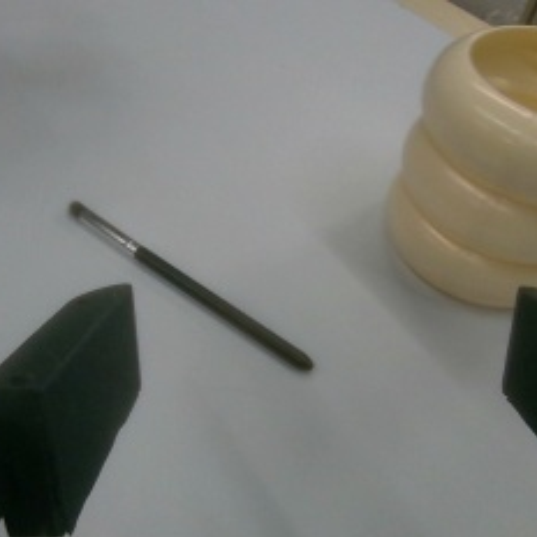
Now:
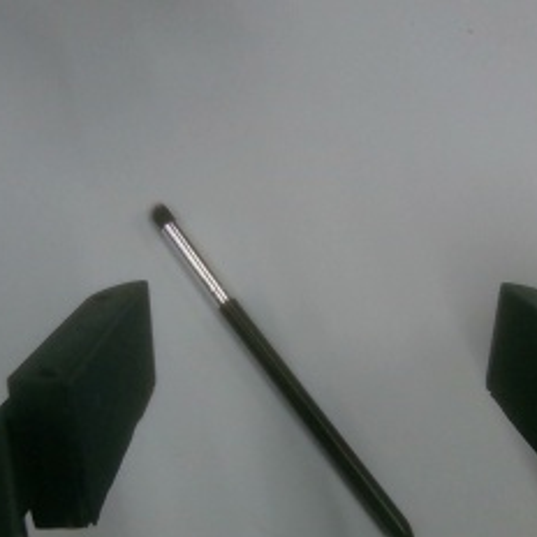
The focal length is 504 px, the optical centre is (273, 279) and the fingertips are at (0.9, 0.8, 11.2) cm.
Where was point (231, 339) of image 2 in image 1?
[149, 275]
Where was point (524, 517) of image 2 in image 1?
[392, 336]
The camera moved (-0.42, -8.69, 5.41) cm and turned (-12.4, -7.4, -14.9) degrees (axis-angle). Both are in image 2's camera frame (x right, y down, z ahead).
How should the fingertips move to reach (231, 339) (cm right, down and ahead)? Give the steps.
In image 1: (149, 275)
Lens distortion: small
With the camera's turn undone = (149, 275) rotated by (12.4, 7.4, 14.9) degrees = (232, 142)
Disparity in y = 142 - 339 = -197 px
Pixels from centre = 142 - 279 = -137 px
Depth = (focal length * move down - pixels from centre * move ahead) / disparity = (504 * (-8.69) - (-137) * 5.41) / (-197) = (-4379.76 - (-741.17)) / (-197) = -3638.59 / (-197) = 18.5 cm
Right of the camera = (x - centre x) * depth / focal length = (231 - 273) * 18.5 / 504 = -1.5 cm
Down from the camera = (y - centre y) * depth / focal length = (339 - 279) * 18.5 / 504 = 2.2 cm
Offset = (right, down, depth) - fingertips = (-1.5, 2.2, 18.5) - (0.9, 0.8, 11.2) = (-2.4, 1.4, 7.3) cm
Would the fingertips close on that exact spot? no
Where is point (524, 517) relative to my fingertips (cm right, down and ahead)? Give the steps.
In image 1: (392, 336)
Lens distortion: small
With the camera's turn undone = (392, 336) rotated by (12.4, 7.4, 14.9) degrees = (456, 266)
Disparity in y = 266 - 517 = -251 px
Pixels from centre = 266 - 279 = -13 px
Depth = (focal length * move down - pixels from centre * move ahead) / disparity = (504 * (-8.69) - (-13) * 5.41) / (-251) = (-4379.76 - (-70.33)) / (-251) = -4309.43 / (-251) = 17.2 cm
Right of the camera: about 8.7 cm
Down from the camera: about 8.2 cm
Offset = (right, down, depth) - fingertips = (8.7, 8.2, 17.2) - (0.9, 0.8, 11.2) = (7.8, 7.4, 6.0) cm
Would the fingertips close on that exact spot? no
